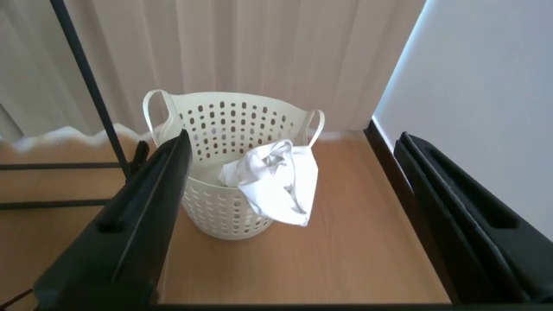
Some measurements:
Between the surface at 522,104 and the surface at 358,168, the one more in the foreground is the surface at 522,104.
From the lens, the surface at 247,177 is about 25.8 inches away.
Looking through the camera, the surface at 26,207 is about 35.4 inches away.
The depth of the surface at 207,104 is 35.2 inches.
Judging by eye, the surface at 316,288 is 32.5 inches from the camera.
The estimated depth of the surface at 194,18 from the camera is 34.2 inches.
